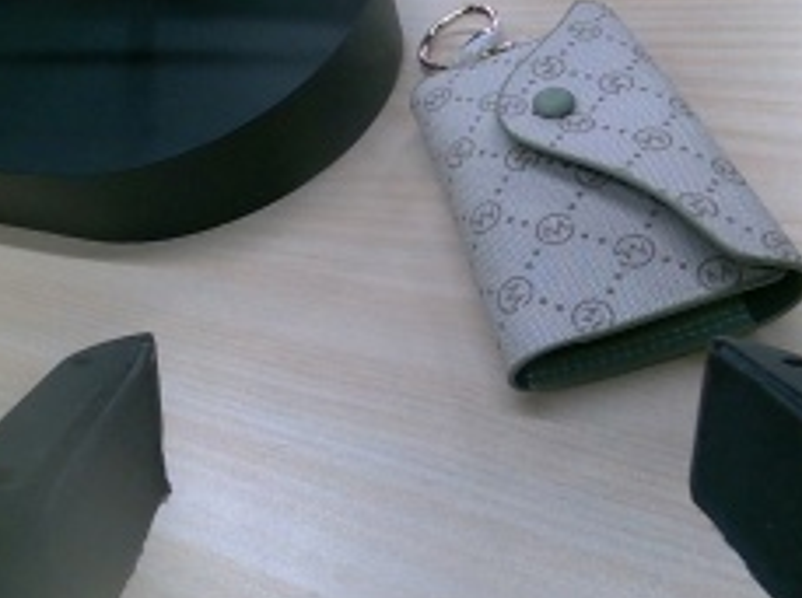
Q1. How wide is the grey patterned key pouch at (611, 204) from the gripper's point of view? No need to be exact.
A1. About 6 cm.

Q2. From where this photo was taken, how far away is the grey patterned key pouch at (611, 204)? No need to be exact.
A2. About 17 cm.

